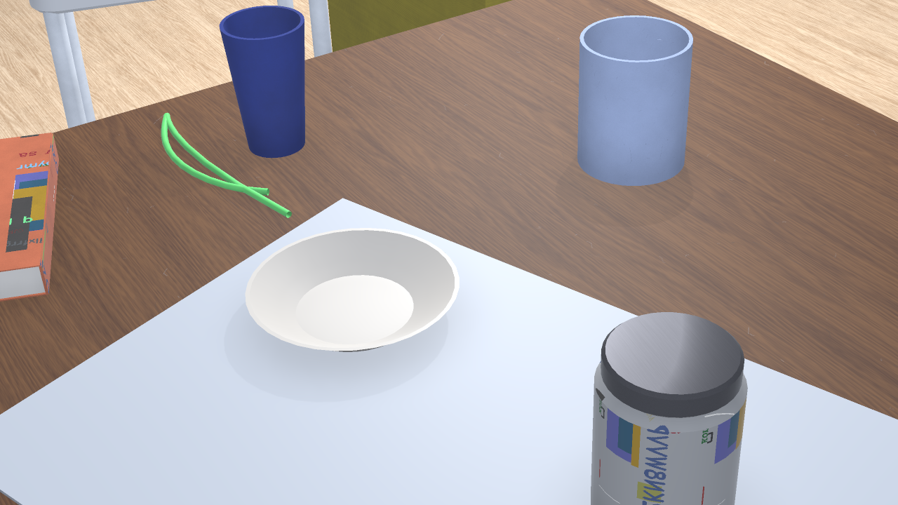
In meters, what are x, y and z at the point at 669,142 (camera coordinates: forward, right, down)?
(1.018, 0.171, -0.085)

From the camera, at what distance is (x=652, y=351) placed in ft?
2.19

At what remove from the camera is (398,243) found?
36.78 inches

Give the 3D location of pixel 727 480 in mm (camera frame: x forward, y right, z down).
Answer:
(681, 145, 118)

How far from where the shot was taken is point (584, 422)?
0.80 meters

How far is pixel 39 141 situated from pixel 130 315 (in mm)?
242

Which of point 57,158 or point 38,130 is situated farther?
point 38,130

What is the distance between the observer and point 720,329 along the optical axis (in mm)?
682

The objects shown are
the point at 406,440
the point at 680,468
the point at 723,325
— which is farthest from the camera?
the point at 723,325

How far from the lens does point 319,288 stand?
3.009 ft

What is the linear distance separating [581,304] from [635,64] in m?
0.20

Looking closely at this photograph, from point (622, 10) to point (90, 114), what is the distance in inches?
52.13

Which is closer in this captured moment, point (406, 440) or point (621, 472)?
point (621, 472)

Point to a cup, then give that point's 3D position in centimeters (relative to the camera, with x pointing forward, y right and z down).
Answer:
(268, 76), at (104.1, -14.3, -13.9)

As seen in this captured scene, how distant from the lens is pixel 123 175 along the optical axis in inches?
42.28

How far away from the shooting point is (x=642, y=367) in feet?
2.16

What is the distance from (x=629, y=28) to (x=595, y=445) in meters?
0.46

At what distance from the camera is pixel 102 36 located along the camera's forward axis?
2849 millimetres
